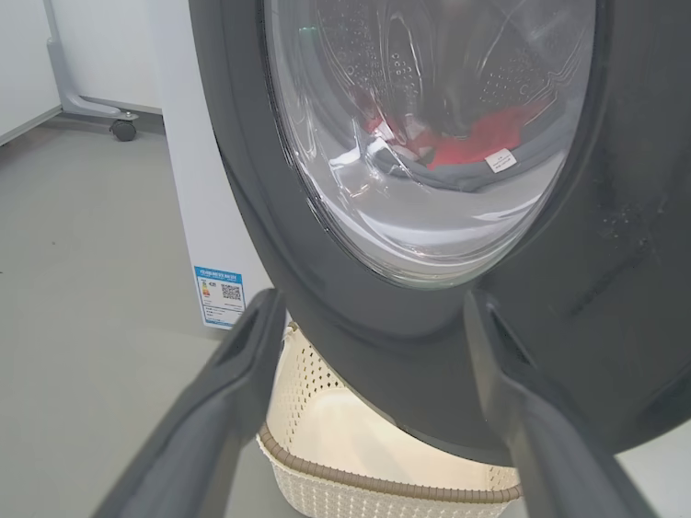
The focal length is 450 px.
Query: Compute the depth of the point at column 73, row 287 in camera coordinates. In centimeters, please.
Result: 76.4 centimeters
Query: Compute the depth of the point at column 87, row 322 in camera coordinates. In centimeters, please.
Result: 70.3 centimeters
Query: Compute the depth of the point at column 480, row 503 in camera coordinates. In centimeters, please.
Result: 37.7 centimeters
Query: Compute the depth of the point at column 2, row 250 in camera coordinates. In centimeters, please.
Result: 82.6 centimeters
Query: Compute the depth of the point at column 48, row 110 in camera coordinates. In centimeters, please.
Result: 113.7 centimeters
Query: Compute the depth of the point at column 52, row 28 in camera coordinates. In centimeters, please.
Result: 108.9 centimeters
